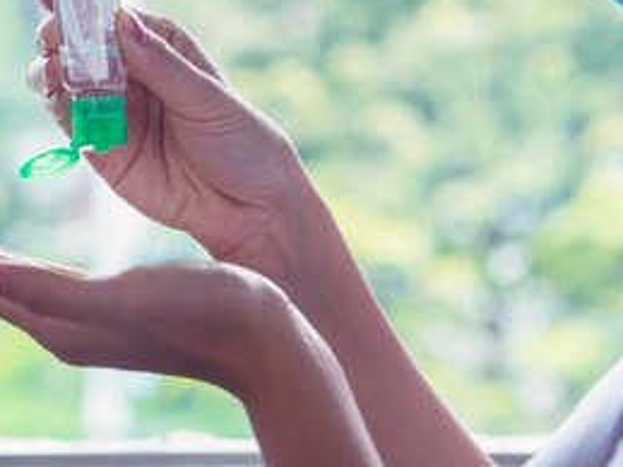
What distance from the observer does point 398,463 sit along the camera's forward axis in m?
1.19

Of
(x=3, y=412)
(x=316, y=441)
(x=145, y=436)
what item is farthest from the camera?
(x=3, y=412)

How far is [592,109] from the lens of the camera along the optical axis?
241 centimetres

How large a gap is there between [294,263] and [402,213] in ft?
4.94

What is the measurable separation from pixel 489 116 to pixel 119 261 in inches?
33.6

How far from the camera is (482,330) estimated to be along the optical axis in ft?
8.77

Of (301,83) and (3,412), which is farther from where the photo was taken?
(301,83)

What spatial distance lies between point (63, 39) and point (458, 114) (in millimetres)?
1583

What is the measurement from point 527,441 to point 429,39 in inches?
44.8

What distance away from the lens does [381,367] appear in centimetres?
122

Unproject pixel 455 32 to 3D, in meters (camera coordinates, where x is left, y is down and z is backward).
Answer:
(-0.22, -0.30, -2.59)

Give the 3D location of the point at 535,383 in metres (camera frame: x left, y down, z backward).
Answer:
(-0.33, 0.22, -2.53)

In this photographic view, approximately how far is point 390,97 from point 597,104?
384 mm

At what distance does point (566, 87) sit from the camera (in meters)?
2.48

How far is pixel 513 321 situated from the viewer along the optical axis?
2.67m

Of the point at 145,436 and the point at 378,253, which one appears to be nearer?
the point at 145,436

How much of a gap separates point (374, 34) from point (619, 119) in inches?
17.0

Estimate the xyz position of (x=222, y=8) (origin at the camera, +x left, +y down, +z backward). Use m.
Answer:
(0.12, -0.31, -2.40)

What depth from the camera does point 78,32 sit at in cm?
113

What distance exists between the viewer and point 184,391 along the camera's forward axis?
6.89 ft

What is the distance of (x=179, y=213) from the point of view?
1.22 m

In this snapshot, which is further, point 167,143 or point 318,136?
point 318,136

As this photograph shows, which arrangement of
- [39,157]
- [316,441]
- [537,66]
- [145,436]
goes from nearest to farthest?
[316,441] < [39,157] < [145,436] < [537,66]
